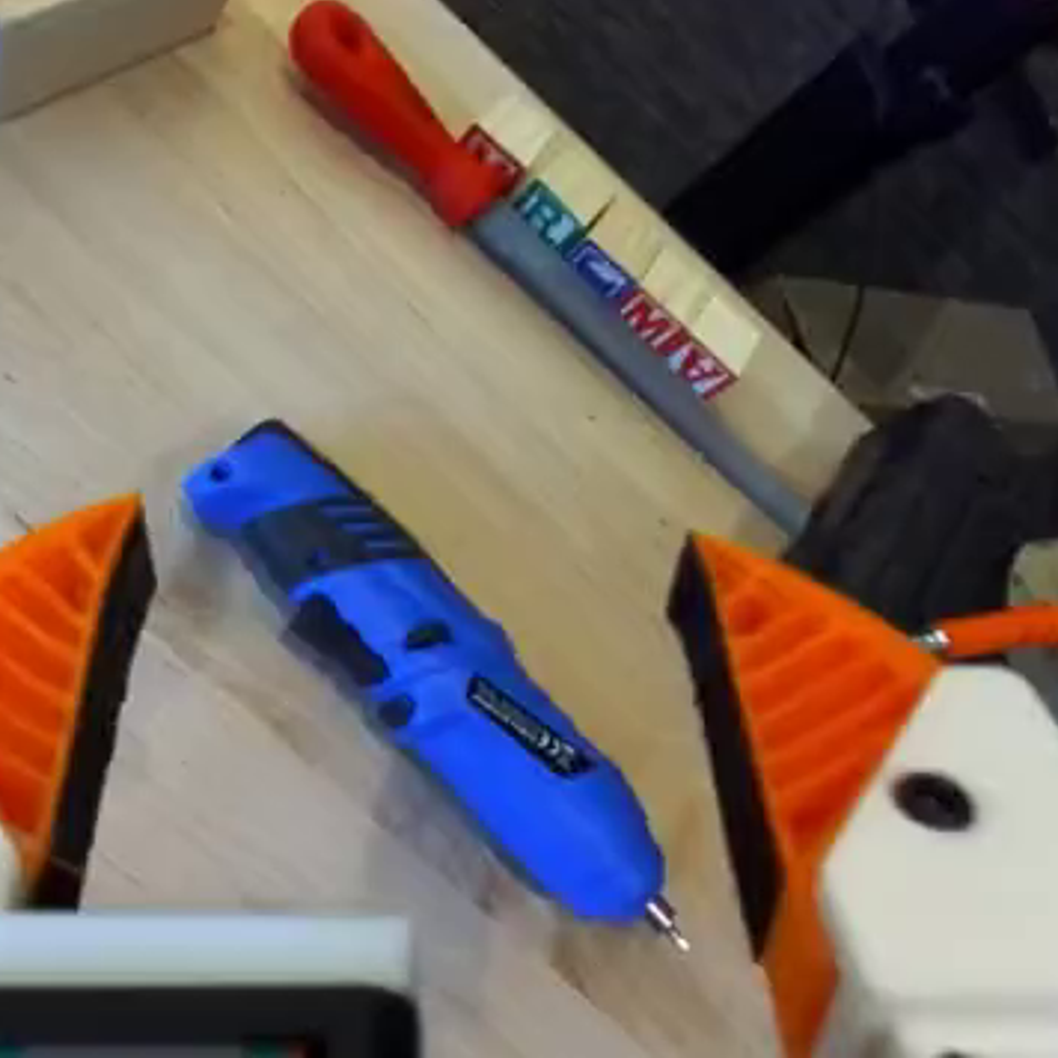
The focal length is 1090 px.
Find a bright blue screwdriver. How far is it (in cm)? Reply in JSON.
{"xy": [429, 682], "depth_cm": 34.1}
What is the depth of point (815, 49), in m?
2.346
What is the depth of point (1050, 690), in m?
0.407
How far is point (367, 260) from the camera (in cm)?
43.6
